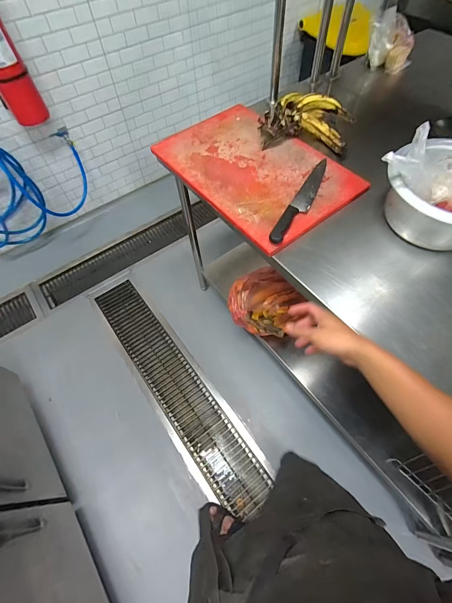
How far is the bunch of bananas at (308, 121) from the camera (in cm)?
92.7
